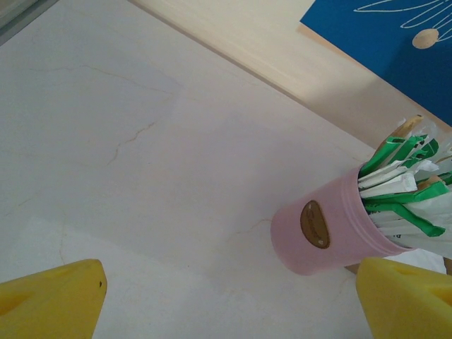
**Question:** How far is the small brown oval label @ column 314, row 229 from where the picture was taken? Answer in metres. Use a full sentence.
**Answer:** The distance between the lens and the small brown oval label @ column 314, row 229 is 0.326 metres.

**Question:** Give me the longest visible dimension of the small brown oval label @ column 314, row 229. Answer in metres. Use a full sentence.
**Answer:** The longest side of the small brown oval label @ column 314, row 229 is approximately 0.054 metres.

